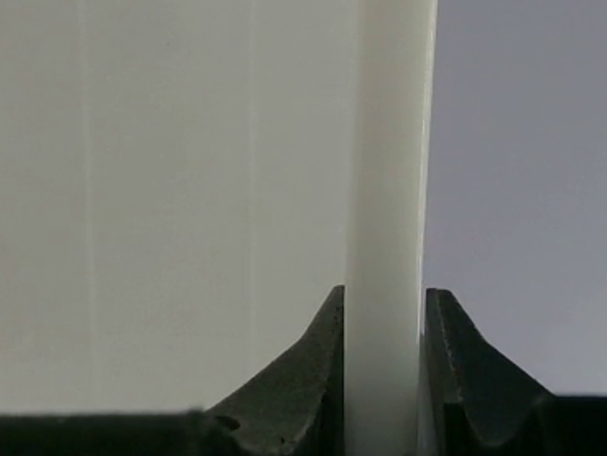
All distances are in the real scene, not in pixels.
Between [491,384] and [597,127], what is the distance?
257 millimetres

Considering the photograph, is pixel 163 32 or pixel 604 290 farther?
pixel 604 290

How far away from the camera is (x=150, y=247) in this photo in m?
0.201

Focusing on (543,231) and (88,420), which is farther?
(543,231)

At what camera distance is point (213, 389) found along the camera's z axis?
0.209 meters

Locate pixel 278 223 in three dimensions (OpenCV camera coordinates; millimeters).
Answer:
(-7, -2, 198)

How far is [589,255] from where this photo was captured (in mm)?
315

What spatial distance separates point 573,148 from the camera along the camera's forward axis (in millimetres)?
305

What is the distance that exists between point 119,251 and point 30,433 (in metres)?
0.171

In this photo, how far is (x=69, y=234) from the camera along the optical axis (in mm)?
203

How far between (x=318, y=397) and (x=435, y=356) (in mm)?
25

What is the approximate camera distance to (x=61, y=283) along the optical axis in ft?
0.675

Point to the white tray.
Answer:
(395, 45)

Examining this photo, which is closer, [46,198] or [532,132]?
[46,198]

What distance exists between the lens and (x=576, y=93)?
0.299 m

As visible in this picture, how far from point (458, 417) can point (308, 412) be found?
1.8 cm

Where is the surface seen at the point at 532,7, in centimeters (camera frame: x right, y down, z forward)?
(10.9, -10.6, 29.4)

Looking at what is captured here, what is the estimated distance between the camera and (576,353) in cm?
32.5
